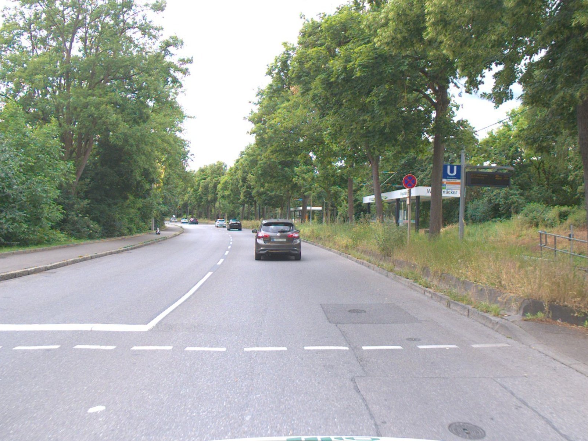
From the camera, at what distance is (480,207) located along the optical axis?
2271 inches

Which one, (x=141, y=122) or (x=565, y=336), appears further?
(x=141, y=122)

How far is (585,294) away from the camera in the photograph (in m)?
8.93

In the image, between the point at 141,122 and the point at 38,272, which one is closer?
the point at 38,272

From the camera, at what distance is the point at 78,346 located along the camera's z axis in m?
7.37

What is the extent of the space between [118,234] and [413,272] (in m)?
30.5

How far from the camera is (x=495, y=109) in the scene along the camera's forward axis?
12.6 m

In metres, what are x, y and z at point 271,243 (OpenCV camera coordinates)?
(-0.81, 0.81, 21.73)

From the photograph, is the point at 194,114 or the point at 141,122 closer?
the point at 141,122

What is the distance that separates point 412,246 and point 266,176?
38500 millimetres

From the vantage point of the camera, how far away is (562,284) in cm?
887

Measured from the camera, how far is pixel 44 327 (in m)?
8.90

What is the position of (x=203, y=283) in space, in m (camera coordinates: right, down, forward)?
(-2.26, 1.50, 14.88)

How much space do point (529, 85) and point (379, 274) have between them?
765 cm

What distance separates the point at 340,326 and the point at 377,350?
1.74 meters

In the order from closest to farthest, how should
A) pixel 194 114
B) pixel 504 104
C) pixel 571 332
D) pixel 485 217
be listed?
pixel 571 332 < pixel 504 104 < pixel 194 114 < pixel 485 217

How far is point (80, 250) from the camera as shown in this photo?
87.9ft

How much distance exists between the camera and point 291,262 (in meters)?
22.3

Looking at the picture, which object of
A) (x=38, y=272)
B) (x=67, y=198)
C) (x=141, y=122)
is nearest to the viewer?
(x=38, y=272)

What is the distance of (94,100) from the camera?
3413 cm

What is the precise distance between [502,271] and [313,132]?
77.0 ft

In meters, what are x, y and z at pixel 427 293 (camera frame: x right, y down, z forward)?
(2.82, 1.47, 12.47)

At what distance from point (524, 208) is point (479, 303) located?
132ft
